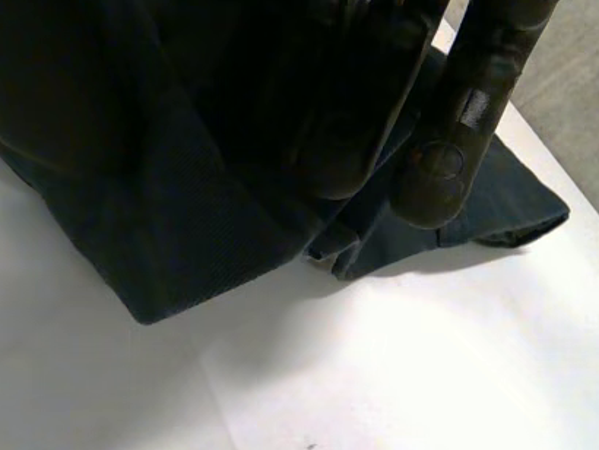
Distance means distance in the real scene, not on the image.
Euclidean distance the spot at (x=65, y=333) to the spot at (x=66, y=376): 1 cm
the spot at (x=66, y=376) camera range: 11 cm
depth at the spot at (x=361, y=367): 18 cm
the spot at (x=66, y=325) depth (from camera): 12 cm
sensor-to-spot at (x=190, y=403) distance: 13 cm
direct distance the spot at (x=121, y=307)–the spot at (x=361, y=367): 8 cm
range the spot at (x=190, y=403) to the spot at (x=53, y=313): 4 cm
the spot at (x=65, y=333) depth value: 12 cm
